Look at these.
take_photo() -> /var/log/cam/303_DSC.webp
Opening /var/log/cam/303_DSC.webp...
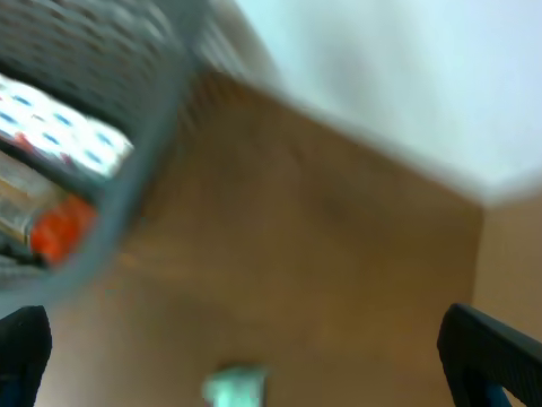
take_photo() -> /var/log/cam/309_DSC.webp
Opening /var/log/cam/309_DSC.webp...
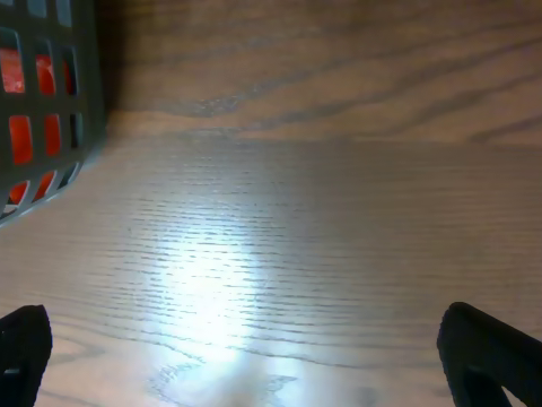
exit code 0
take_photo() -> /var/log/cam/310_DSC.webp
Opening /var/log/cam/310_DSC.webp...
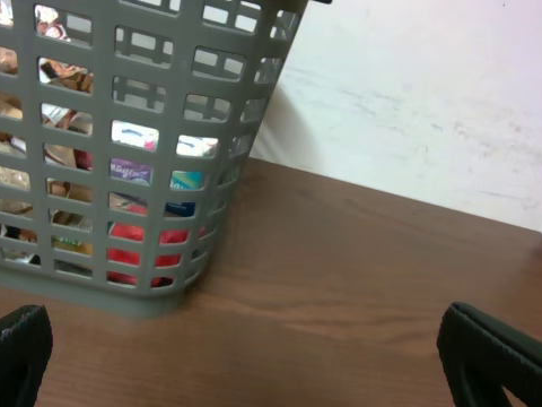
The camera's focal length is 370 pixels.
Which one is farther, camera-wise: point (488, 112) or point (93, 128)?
point (488, 112)
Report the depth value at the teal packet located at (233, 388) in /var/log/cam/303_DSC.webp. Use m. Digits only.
0.460
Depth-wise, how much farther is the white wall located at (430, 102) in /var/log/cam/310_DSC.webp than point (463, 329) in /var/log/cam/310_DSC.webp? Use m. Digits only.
0.490
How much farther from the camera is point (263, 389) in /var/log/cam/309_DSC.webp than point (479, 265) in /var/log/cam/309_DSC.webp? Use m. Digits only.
0.048
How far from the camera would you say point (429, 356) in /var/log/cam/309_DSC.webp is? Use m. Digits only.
0.263
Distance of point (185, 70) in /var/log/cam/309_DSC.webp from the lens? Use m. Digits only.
0.233
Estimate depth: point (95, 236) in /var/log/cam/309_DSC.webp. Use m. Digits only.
0.274
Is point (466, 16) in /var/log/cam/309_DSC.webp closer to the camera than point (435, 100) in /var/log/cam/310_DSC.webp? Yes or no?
yes
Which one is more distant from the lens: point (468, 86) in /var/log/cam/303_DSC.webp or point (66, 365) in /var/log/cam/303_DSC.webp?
point (468, 86) in /var/log/cam/303_DSC.webp
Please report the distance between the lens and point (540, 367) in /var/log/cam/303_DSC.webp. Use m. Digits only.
0.067
